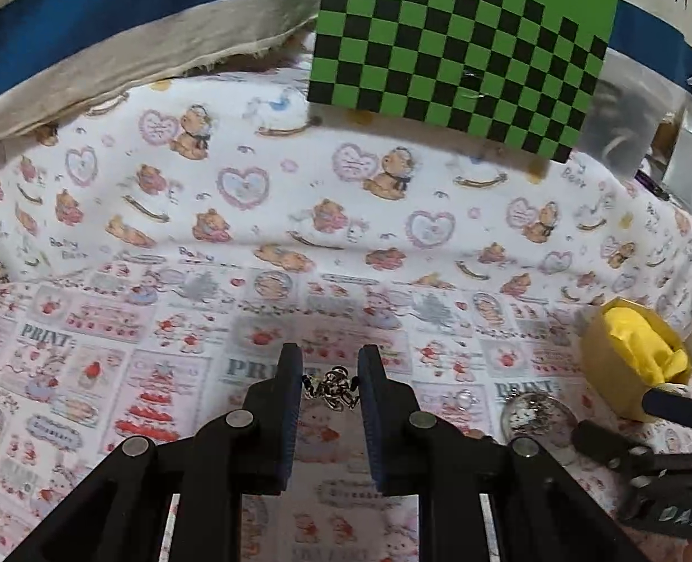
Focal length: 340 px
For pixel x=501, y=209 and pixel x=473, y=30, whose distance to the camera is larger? pixel x=501, y=209
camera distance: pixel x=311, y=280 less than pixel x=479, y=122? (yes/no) no
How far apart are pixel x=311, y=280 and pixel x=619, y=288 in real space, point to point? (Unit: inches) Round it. 14
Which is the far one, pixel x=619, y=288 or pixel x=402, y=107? pixel x=619, y=288
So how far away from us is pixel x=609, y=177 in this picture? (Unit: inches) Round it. 9
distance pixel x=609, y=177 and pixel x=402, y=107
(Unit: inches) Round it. 8
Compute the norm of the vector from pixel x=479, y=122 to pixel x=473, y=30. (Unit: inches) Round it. 2
